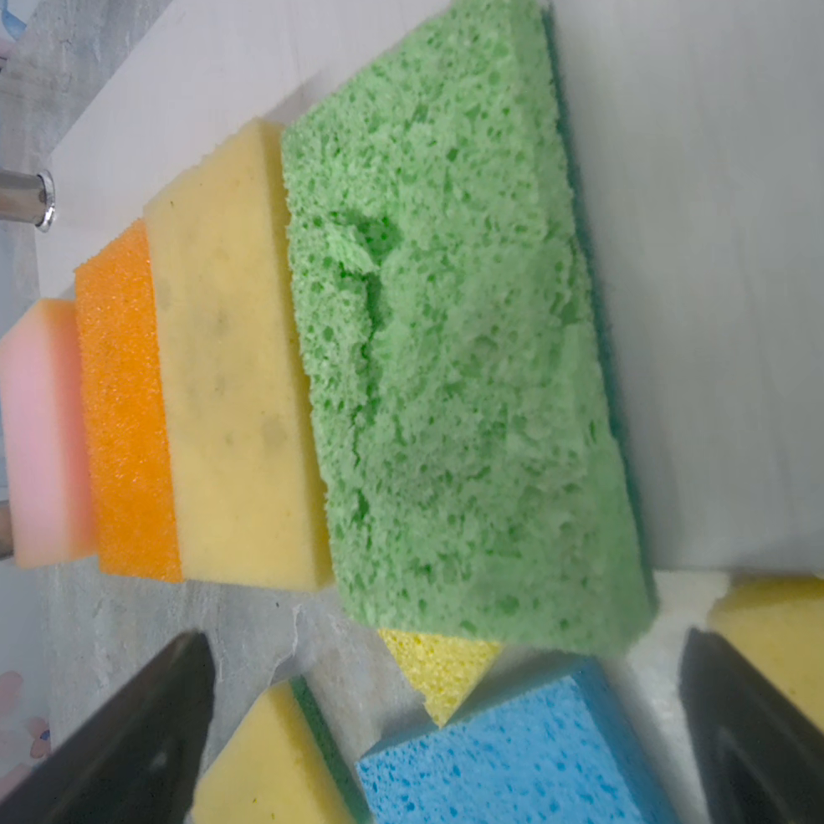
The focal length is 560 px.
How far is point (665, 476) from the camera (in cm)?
11.1
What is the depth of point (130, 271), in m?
0.20
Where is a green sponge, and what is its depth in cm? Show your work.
Location: (481, 519)
Opposite edges: (393, 49), (504, 642)
Size in the image = sqrt((504 - 393)**2 + (642 - 49)**2) = 603 px
True size ~ 11.9 cm
Distance from the camera = focal length * true size / size in the image = 560 * 11.9 / 603 = 11.1 cm
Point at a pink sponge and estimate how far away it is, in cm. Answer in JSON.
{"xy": [40, 361], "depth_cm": 23.7}
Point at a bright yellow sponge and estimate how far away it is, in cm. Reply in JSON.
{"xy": [442, 662], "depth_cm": 20.7}
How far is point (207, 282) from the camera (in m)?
0.17
